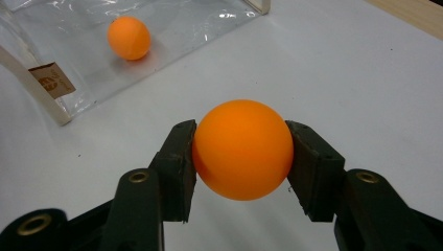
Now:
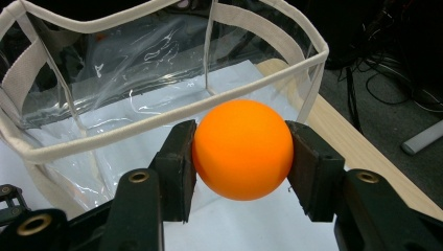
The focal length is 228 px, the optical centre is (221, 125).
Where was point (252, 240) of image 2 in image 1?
[243, 86]
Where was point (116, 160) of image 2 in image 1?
[53, 36]
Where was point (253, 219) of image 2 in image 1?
[242, 65]
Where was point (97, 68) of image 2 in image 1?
out of view
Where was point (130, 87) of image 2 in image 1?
out of view
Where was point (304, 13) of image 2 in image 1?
out of view
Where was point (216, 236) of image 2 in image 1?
[194, 90]
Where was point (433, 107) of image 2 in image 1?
out of view
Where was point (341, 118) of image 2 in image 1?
out of view
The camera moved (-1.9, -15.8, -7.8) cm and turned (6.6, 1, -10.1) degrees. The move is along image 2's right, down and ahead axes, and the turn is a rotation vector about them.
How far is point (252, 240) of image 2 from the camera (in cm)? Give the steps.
In image 1: (243, 86)
Lens distortion: small
Corrected for the turn = (243, 86) rotated by (-6.6, -1, 10.1) degrees = (243, 117)
Shift in y = 117 - 240 = -123 px
Pixels from centre = 117 - 125 = -8 px
Depth = (focal length * move down - pixels from centre * move ahead) / shift = (228 * (-15.8) - (-8) * (-7.8)) / (-123) = (-3602.4 - 62.4) / (-123) = -3664.8 / (-123) = 29.8 cm
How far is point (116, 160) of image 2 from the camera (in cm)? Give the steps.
In image 1: (53, 36)
Lens distortion: small
Corrected for the turn = (53, 36) rotated by (-6.6, -1, 10.1) degrees = (70, 37)
Shift in y = 37 - 160 = -123 px
Pixels from centre = 37 - 125 = -88 px
Depth = (focal length * move down - pixels from centre * move ahead) / shift = (228 * (-15.8) - (-88) * (-7.8)) / (-123) = (-3602.4 - 686.4) / (-123) = -4288.8 / (-123) = 34.9 cm
